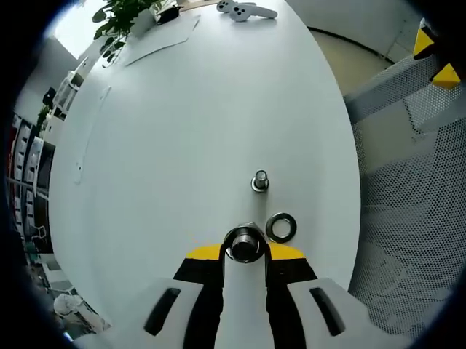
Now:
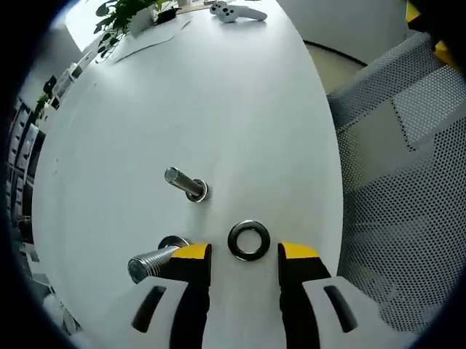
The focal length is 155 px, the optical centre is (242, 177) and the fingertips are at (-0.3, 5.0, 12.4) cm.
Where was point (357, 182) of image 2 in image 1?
[368, 166]
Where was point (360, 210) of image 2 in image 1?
[372, 192]
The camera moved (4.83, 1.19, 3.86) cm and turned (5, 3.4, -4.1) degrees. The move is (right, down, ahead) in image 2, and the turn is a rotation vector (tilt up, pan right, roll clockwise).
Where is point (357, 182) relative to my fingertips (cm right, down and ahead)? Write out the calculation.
Same point in image 1: (368, 166)
Lens distortion: too large to triangulate
Depth by eye ≈ 15.0 cm
Right of the camera ≈ 14.0 cm
Down from the camera ≈ 0.7 cm
Offset = (right, down, depth) - fingertips = (14.0, 0.7, 15.0) - (-0.3, 5.0, 12.4) = (14.3, -4.3, 2.6) cm
Between the fingers? no
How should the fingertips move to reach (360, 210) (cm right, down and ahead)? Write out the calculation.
Same point in image 1: (372, 192)
Lens distortion: too large to triangulate
Depth by eye ≈ 13.9 cm
Right of the camera ≈ 14.0 cm
Down from the camera ≈ 3.9 cm
Offset = (right, down, depth) - fingertips = (14.0, 3.9, 13.9) - (-0.3, 5.0, 12.4) = (14.3, -1.1, 1.5) cm
Between the fingers? no
